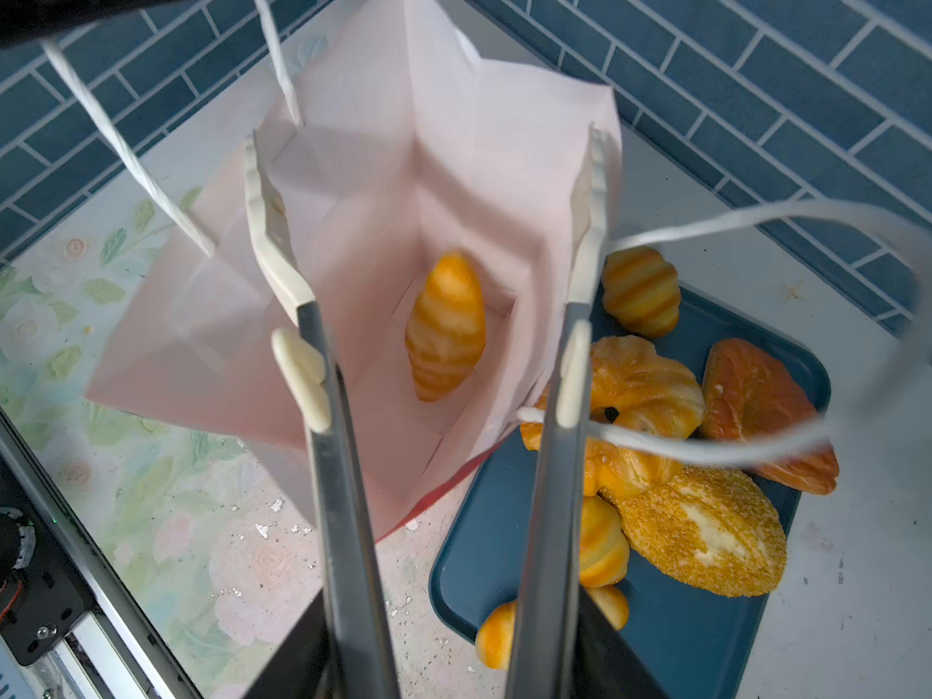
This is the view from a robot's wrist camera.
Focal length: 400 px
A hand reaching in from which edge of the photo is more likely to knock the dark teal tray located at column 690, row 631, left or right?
right
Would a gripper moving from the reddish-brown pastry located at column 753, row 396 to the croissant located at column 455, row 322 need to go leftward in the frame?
yes
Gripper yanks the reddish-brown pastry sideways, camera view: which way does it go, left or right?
left
